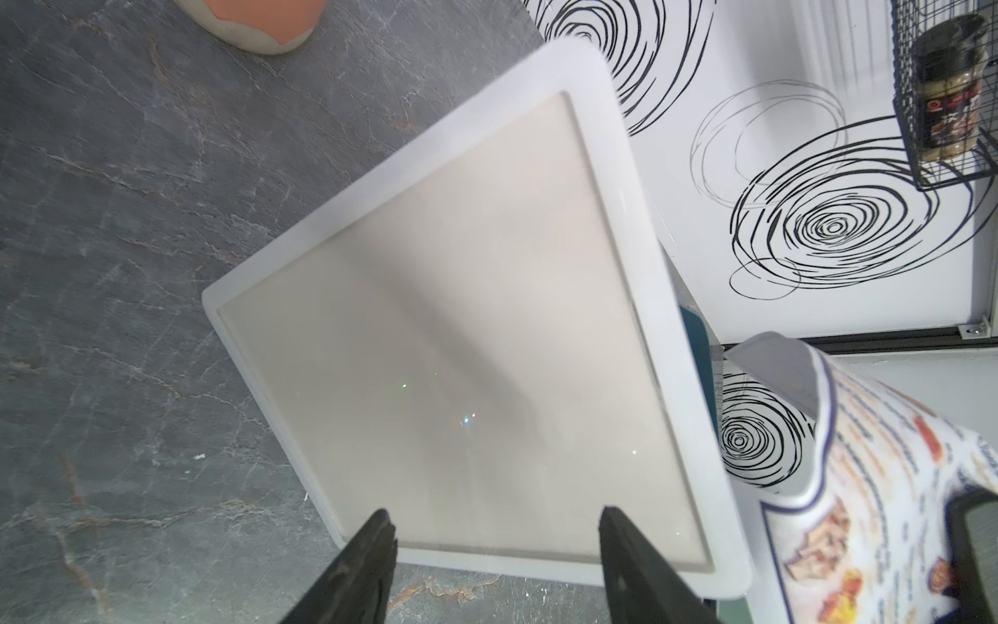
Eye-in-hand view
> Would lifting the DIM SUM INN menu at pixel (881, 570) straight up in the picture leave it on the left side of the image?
no
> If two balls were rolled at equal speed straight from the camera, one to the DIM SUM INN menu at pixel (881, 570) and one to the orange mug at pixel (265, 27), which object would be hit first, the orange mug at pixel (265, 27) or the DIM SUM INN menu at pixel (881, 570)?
the DIM SUM INN menu
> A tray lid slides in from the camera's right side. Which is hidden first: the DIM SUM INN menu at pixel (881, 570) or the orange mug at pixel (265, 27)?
the DIM SUM INN menu
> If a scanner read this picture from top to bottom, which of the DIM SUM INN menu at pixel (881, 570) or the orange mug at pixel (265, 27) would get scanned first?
the orange mug
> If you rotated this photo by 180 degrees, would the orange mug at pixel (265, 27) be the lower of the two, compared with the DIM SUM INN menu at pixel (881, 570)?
yes
